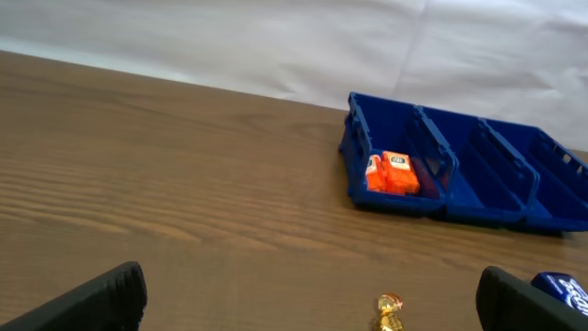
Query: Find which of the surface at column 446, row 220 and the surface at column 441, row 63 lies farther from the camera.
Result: The surface at column 441, row 63.
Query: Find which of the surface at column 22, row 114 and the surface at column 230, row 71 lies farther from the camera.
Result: The surface at column 230, row 71.
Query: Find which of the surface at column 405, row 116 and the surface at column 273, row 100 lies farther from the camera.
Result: The surface at column 273, row 100.
